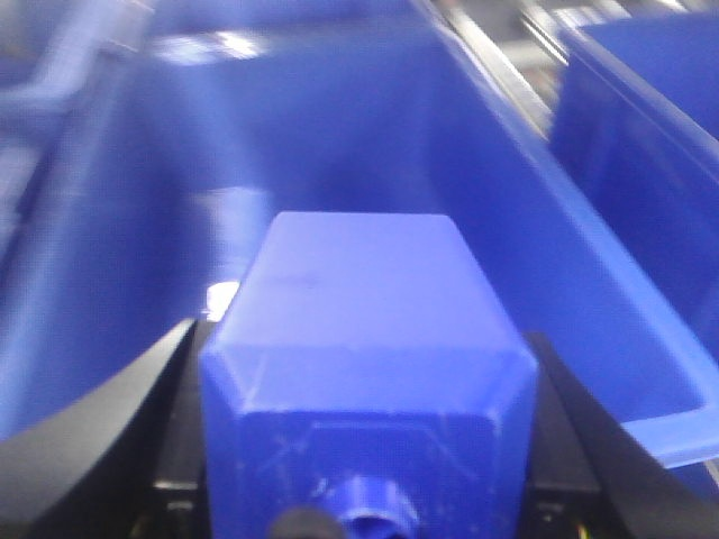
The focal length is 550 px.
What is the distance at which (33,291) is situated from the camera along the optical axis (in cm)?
31.1

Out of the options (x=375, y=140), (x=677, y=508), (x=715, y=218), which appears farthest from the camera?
(x=375, y=140)

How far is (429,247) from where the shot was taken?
109 millimetres

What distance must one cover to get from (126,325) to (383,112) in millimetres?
348

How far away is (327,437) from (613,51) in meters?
0.71

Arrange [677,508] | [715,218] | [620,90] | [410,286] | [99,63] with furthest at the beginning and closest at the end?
1. [99,63]
2. [620,90]
3. [715,218]
4. [410,286]
5. [677,508]

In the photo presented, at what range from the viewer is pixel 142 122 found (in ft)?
1.77

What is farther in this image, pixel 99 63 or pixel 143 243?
pixel 99 63

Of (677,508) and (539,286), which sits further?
(539,286)

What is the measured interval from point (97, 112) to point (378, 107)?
282 millimetres

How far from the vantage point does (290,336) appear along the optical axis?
0.08 m

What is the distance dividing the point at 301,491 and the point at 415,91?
0.57 m

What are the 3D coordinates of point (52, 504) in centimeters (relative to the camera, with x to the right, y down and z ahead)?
(-3.0, 2.7, 5.8)

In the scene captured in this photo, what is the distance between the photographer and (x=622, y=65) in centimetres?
50.4

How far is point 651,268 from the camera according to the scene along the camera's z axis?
48.7 centimetres

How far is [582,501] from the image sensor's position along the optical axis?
72mm

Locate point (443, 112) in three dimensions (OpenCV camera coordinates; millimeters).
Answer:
(101, -137, 574)

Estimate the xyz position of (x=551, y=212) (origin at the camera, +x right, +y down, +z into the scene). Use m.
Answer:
(0.139, -0.022, 0.379)

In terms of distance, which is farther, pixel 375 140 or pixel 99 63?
pixel 375 140

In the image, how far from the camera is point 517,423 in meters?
0.07

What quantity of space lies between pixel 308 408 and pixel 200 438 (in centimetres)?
2.6

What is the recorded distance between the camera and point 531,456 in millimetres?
78
